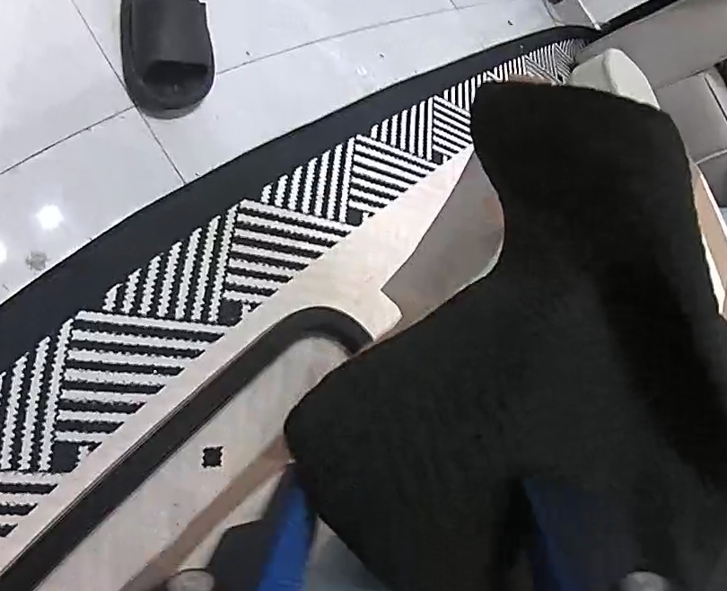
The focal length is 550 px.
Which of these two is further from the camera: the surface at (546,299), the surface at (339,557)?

the surface at (546,299)

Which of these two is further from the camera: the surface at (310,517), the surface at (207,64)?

the surface at (207,64)

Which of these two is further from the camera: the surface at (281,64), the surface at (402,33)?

the surface at (402,33)

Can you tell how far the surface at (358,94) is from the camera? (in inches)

37.3 inches

